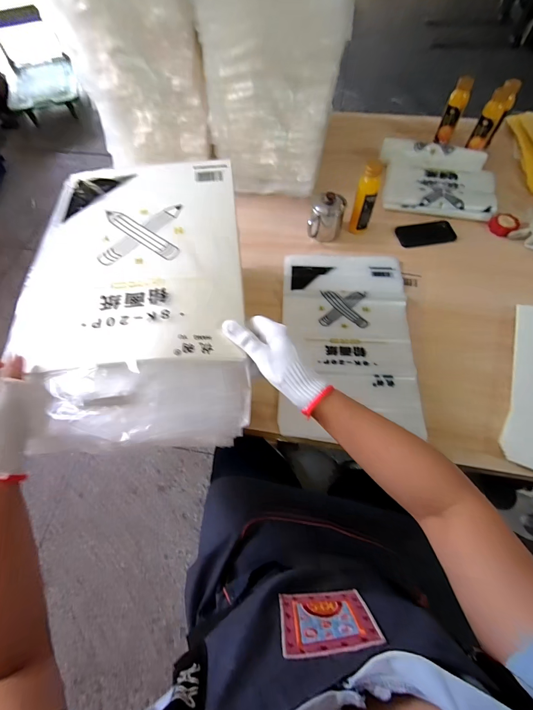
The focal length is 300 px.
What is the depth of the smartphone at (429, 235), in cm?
83.5
